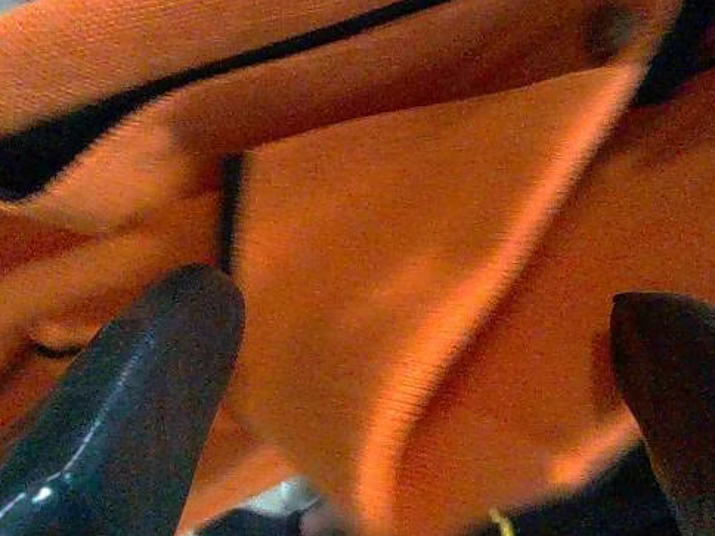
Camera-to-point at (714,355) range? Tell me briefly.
Close to 8 centimetres.
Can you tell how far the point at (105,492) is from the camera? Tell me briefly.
Roughly 6 centimetres from the viewpoint.
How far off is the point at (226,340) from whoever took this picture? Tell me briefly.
Roughly 10 centimetres from the viewpoint.
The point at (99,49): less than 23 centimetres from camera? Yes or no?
Yes
